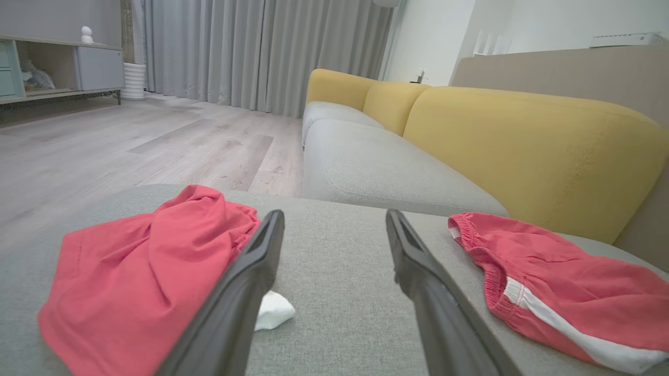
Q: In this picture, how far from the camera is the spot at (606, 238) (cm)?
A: 70 centimetres
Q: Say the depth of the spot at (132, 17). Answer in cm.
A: 244 centimetres
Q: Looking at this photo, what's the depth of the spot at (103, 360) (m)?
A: 0.14 metres
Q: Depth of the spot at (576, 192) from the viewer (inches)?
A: 25 inches
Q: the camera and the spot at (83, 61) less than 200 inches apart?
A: Yes
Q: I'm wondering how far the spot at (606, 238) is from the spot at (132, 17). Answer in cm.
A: 386 centimetres
